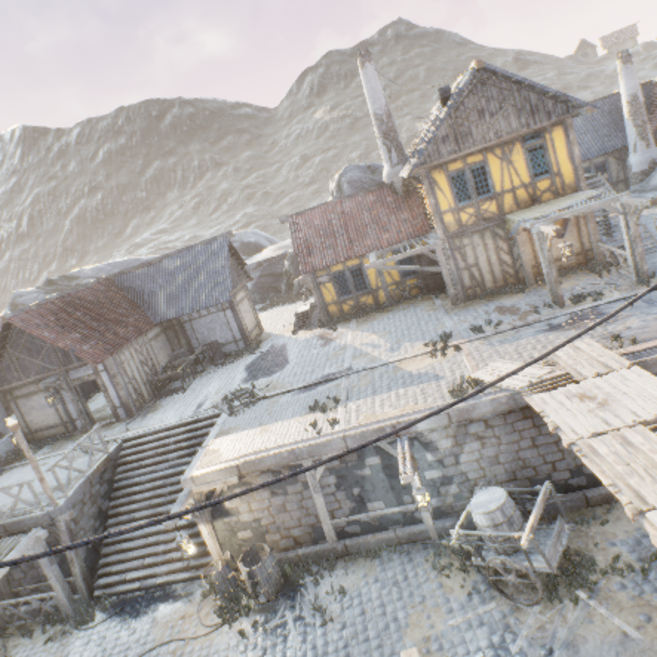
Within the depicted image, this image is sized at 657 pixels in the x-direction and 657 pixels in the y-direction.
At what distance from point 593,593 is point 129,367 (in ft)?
60.5

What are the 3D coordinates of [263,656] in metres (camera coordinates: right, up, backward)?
(-1.57, -7.68, -11.75)

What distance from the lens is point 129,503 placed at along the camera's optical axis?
674 inches

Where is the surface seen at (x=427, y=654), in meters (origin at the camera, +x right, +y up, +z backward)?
(2.05, -6.76, -10.52)

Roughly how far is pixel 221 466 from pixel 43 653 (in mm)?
7497

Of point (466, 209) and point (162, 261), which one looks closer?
point (466, 209)

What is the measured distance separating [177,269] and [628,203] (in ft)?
66.2

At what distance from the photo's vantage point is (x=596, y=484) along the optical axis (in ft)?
41.7

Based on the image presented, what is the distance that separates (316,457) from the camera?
13.6m

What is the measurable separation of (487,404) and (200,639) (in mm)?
9585

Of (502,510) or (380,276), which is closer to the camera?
(502,510)

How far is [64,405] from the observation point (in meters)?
20.9

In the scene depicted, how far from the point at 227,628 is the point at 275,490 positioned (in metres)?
3.51

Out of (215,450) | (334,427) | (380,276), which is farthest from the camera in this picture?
(380,276)

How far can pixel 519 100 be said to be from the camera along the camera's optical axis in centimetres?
1765

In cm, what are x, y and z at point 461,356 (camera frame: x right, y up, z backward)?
(427, -85, -1557)

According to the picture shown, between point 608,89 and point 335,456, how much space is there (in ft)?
304

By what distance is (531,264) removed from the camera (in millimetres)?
19825

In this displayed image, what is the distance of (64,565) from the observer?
50.6ft

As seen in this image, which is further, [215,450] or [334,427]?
[215,450]

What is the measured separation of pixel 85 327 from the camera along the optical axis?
20884mm

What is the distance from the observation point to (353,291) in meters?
23.9

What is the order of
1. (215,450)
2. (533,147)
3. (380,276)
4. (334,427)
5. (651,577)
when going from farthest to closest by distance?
(380,276) → (533,147) → (215,450) → (334,427) → (651,577)
